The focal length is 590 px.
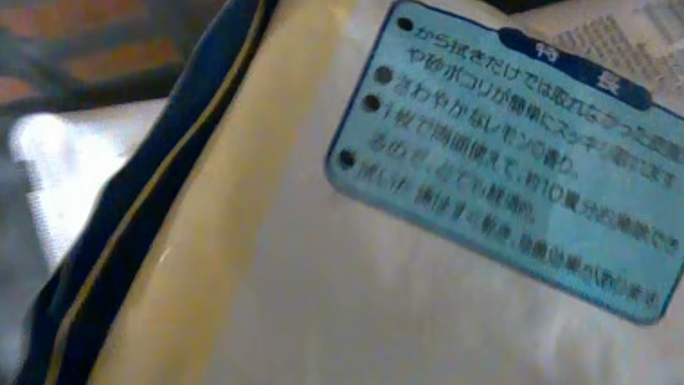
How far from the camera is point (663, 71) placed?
12.0 cm

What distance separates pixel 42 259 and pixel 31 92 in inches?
1.85

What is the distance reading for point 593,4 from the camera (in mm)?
132

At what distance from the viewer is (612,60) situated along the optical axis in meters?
0.124

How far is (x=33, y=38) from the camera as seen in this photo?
0.419 ft

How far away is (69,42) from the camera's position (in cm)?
13.2

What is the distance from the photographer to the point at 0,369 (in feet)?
0.544

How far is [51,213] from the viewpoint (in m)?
0.145

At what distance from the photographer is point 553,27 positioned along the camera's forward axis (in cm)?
13.3

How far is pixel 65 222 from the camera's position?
14.4 cm

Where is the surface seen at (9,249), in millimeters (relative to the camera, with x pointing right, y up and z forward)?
(-91, -16, 166)

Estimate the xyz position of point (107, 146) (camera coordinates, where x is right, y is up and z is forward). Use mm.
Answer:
(-54, 10, 140)

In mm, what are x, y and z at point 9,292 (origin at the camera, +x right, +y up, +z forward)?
(-91, -28, 167)
